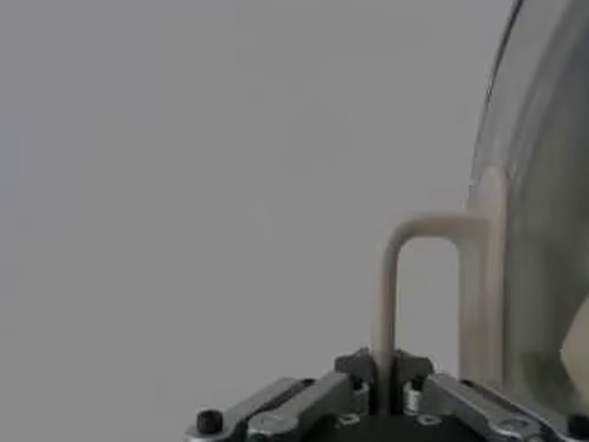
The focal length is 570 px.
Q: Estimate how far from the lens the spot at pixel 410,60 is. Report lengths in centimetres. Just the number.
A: 57.9
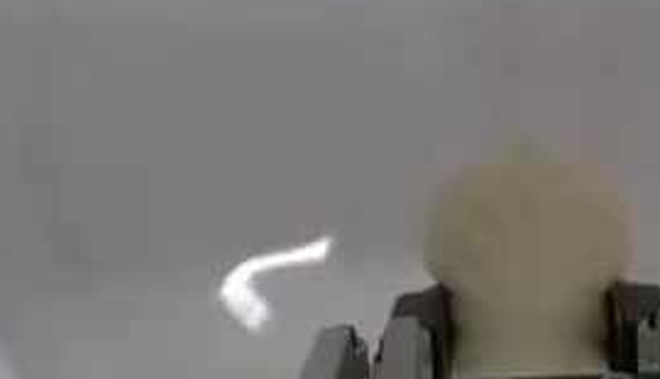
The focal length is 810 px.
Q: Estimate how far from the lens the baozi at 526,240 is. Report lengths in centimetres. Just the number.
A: 22.4
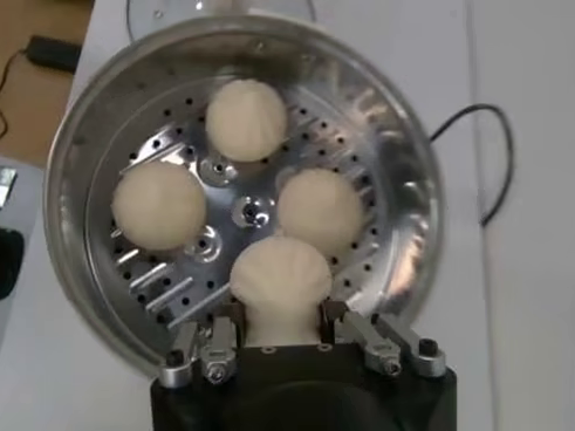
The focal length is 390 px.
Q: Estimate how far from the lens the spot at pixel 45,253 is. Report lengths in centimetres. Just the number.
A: 44.9
